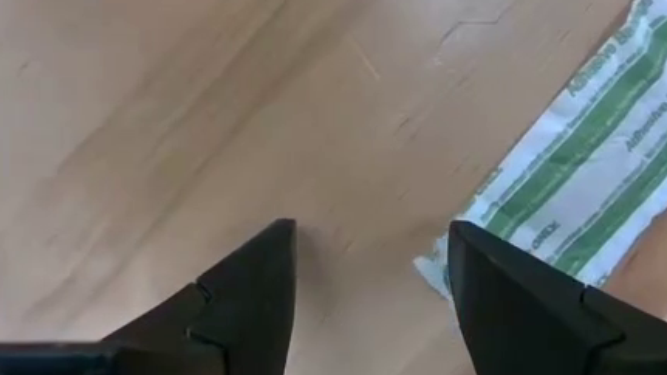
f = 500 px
Work out how far the gripper fingertips are from the green-and-white strip packet.
Something like 6.1 centimetres.
